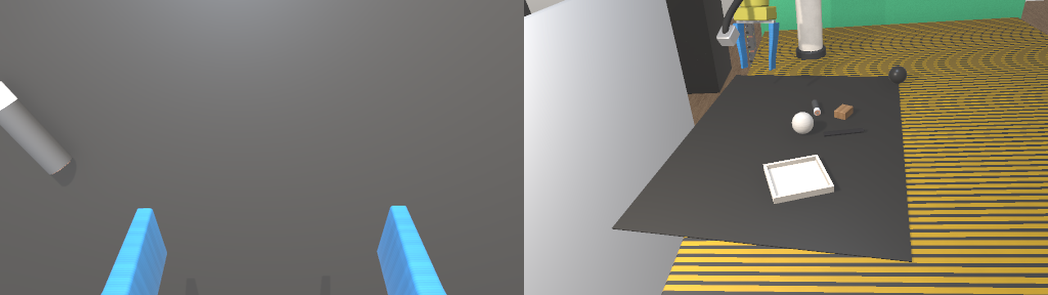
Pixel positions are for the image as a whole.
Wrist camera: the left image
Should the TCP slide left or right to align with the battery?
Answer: left
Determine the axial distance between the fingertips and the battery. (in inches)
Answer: 3.1 inches
